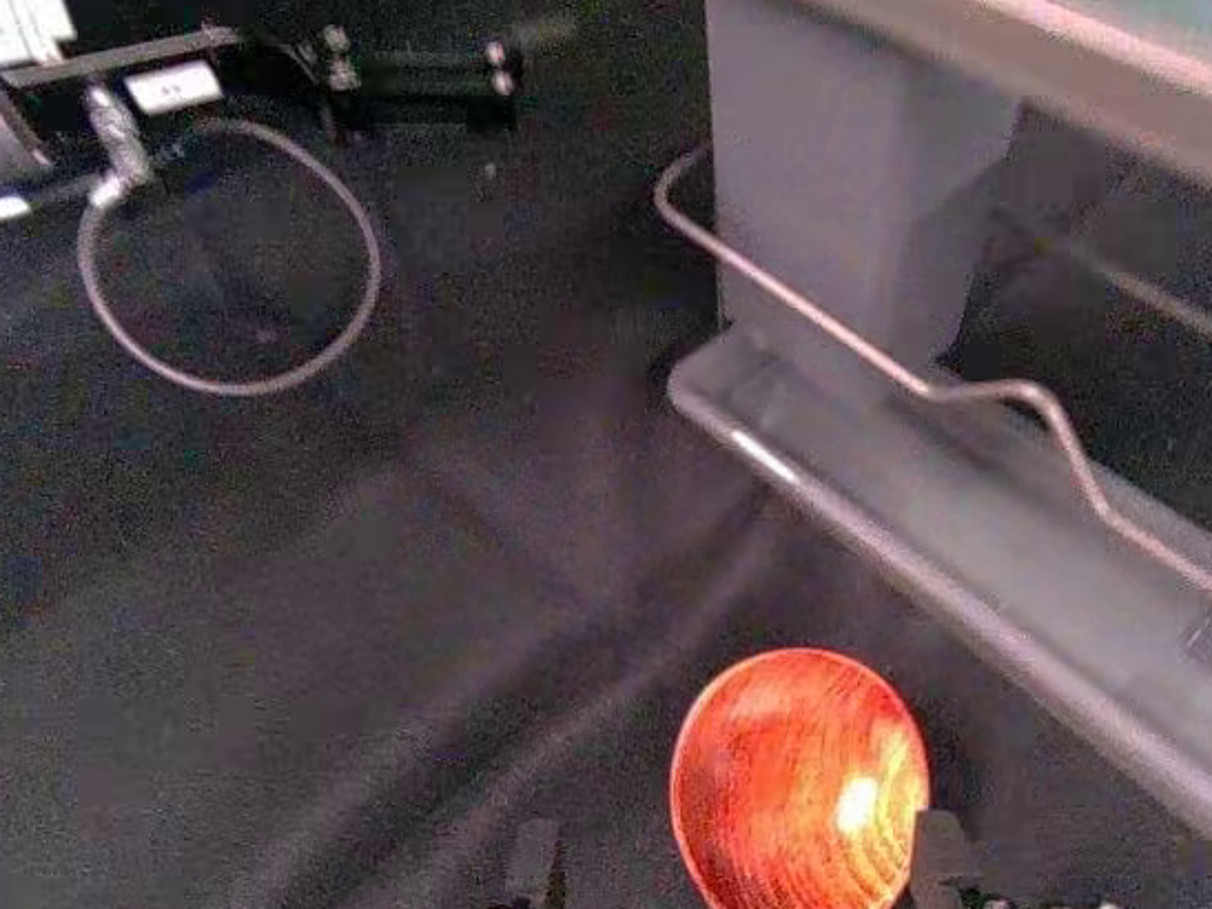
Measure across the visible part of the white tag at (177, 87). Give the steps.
True span ≈ 2.2 cm
Edge pixels: (133, 99), (217, 78)
Apparent span = √((217 − 133)² + (99 − 78)²) = 87 px
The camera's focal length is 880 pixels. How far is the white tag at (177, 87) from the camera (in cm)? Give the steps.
Distance = focal length × true span / apparent span = 880 × 2.2 / 87 = 22.3 cm
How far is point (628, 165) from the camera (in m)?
0.356
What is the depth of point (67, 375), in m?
0.328
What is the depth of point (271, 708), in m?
0.259
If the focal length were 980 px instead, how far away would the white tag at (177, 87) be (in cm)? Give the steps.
Distance = focal length × true span / apparent span = 980 × 2.2 / 87 = 24.8 cm
